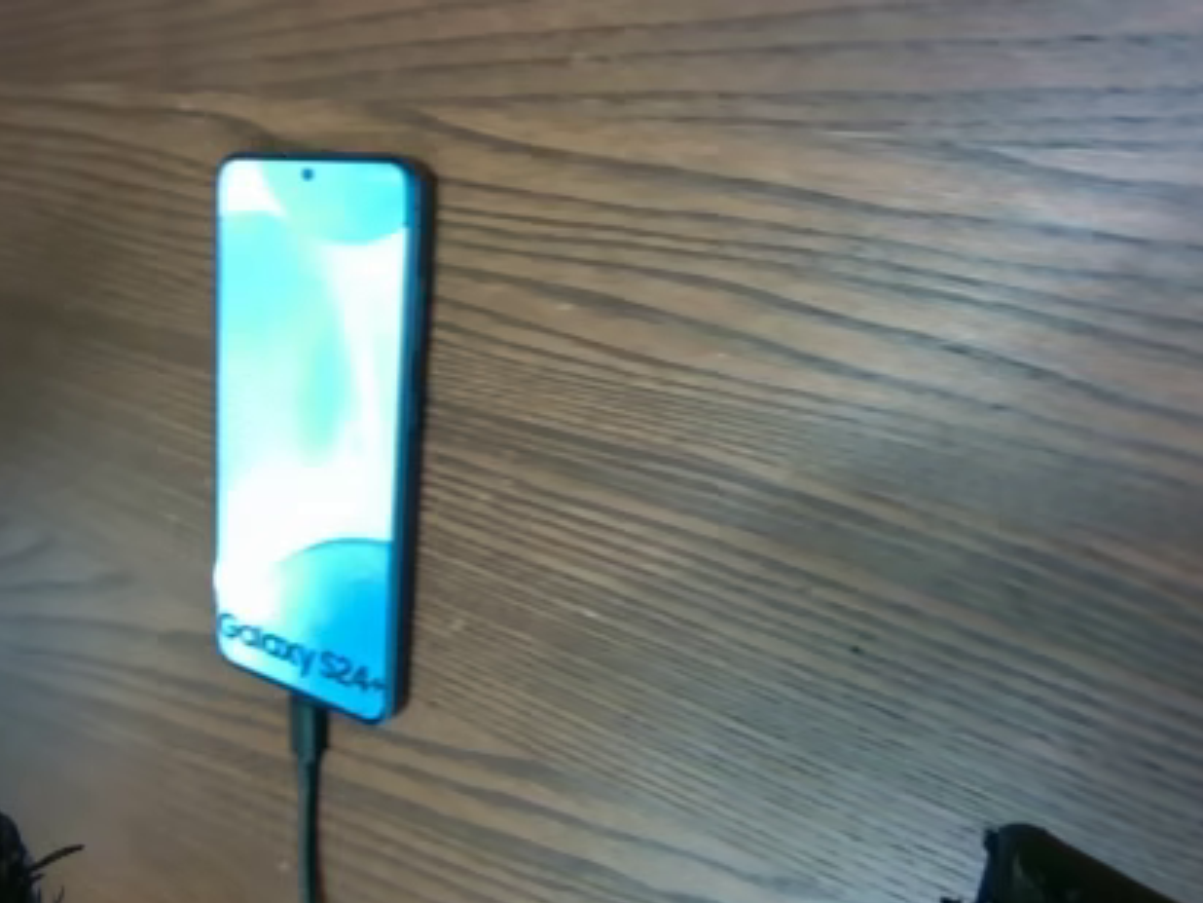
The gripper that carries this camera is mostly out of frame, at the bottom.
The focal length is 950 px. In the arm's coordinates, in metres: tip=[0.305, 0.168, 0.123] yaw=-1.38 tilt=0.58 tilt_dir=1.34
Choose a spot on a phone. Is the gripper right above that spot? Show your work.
Phone: pixel (313, 439)
Spot straight below the gripper: (835, 578)
Offset right in the image ≈ -0.144 m
Offset up in the image ≈ 0.022 m
Image right, in the arm's axes = (cos(yaw), sin(yaw)) = (cos(-1.38), sin(-1.38)) = (0.190, -0.982)
Image up, in the arm's axes = (-sin(yaw), cos(yaw)) = (0.982, 0.190)
Move = offset right · image right + offset up · image up = -0.144 · (0.190, -0.982) + 0.022 · (0.982, 0.190) = (-0.006, 0.146) m
New position = tip + move = (0.305, 0.168) + (-0.006, 0.146) = (0.299, 0.314) m
Length of the move = √((-0.006)² + 0.146²) = 0.146 m
Lined up (within 0.02 m)? 0.146 ≥ 0.02, so no
